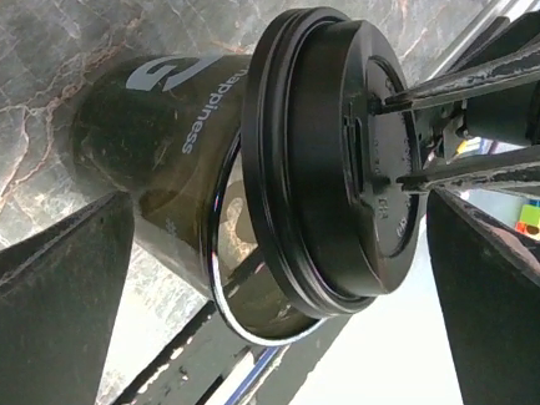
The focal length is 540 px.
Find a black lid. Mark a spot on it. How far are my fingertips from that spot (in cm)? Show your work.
Where the fingertips would meet: at (277, 203), depth ≈ 14.9 cm
Black lid: at (328, 153), depth ≈ 12.4 cm
Forward = object depth − fingertip depth = 12.4 − 14.9 = -2.5 cm
Right of the fingertips ≈ 1.2 cm
Down from the fingertips ≈ -1.5 cm
Total distance = √(forward² + right² + down²) = √((-2.5)² + 1.2² + (-1.5)²) = 3.2 cm
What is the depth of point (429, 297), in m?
0.511
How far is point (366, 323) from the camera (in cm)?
41.3
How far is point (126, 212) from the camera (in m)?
0.144
